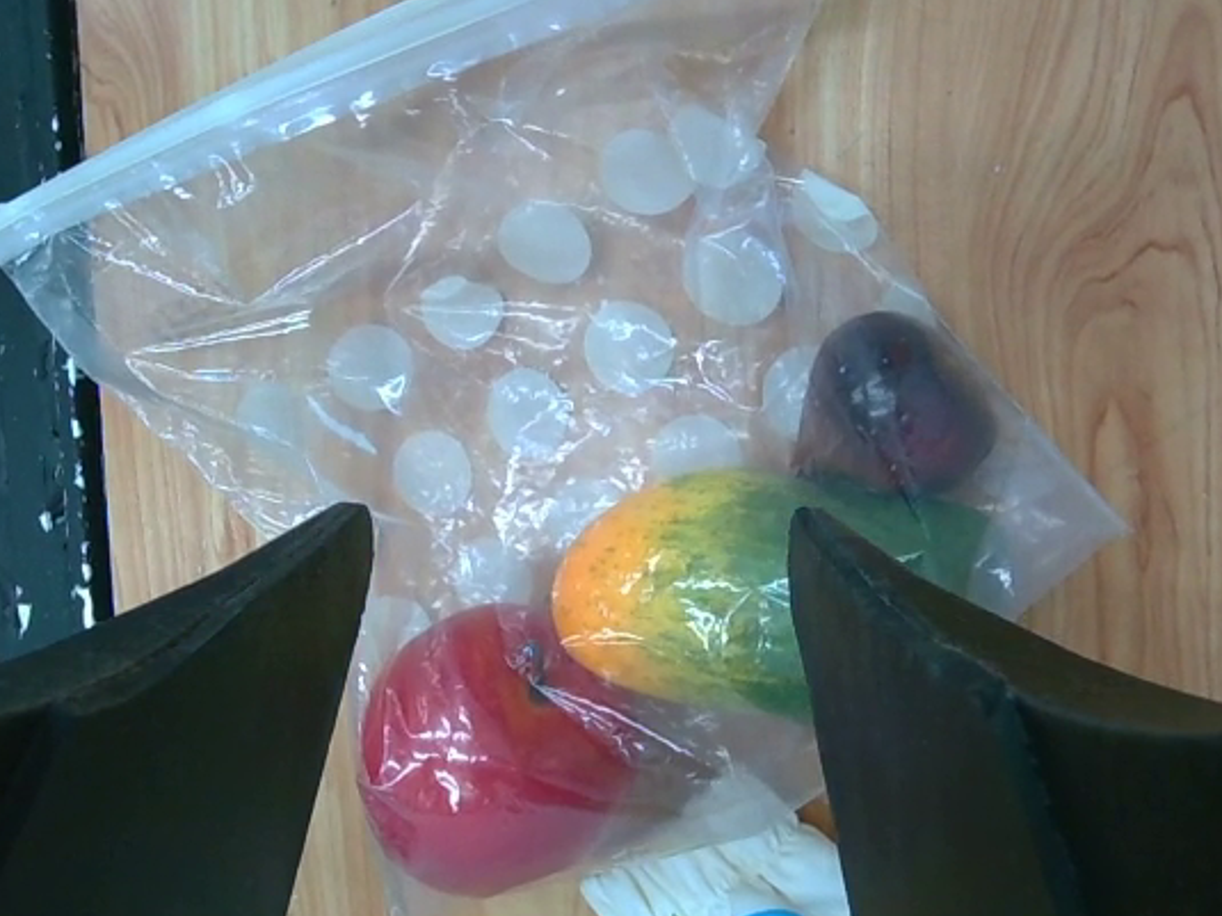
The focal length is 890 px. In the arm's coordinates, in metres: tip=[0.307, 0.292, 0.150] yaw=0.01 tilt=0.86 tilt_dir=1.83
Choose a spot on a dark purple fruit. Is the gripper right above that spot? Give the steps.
Dark purple fruit: at (898, 421)
Where the gripper would land: (690, 469)
Error right in the picture ≈ 0.054 m
Error up in the picture ≈ 0.014 m
Picture right, in the arm's axes = (cos(yaw), sin(yaw)) = (cos(0.01), sin(0.01)) = (1.000, 0.010)
Picture up, in the arm's axes = (-sin(yaw), cos(yaw)) = (-0.010, 1.000)
Move = error right × picture right + error up × picture up = 0.054 × (1.000, 0.010) + 0.014 × (-0.010, 1.000) = (0.054, 0.015) m
New position = tip + move = (0.307, 0.292) + (0.054, 0.015) = (0.361, 0.307) m
Distance to move = √(0.054² + 0.015²) = 0.056 m
Lined up (within 0.02 m)? 0.056 ≥ 0.02, so no
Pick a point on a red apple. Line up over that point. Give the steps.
Red apple: at (508, 757)
Where the gripper would land: (690, 469)
Error right in the picture ≈ -0.040 m
Error up in the picture ≈ -0.072 m
Picture right, in the arm's axes = (cos(yaw), sin(yaw)) = (cos(0.01), sin(0.01)) = (1.000, 0.010)
Picture up, in the arm's axes = (-sin(yaw), cos(yaw)) = (-0.010, 1.000)
Move = error right × picture right + error up × picture up = -0.040 × (1.000, 0.010) + (-0.072) × (-0.010, 1.000) = (-0.039, -0.072) m
New position = tip + move = (0.307, 0.292) + (-0.039, -0.072) = (0.268, 0.220) m
Distance to move = √((-0.039)² + (-0.072)²) = 0.082 m
Lined up before moving (within 0.02 m)? 0.082 ≥ 0.02, so no
